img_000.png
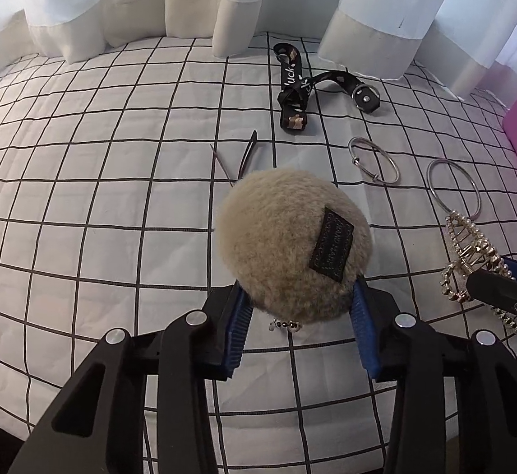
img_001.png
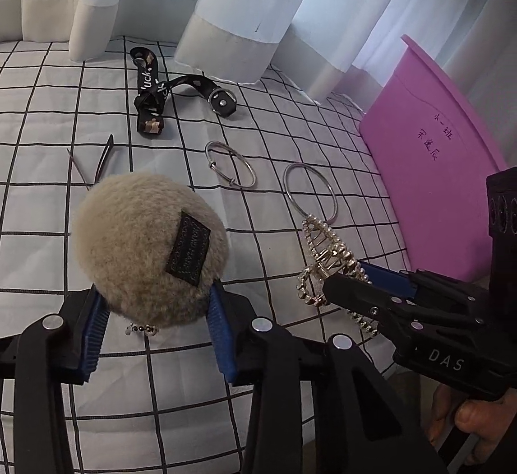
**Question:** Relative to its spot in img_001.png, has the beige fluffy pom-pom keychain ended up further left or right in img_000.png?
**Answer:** right

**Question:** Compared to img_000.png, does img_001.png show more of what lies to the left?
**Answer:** no

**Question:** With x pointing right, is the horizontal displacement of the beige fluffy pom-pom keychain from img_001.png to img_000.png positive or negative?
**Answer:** positive

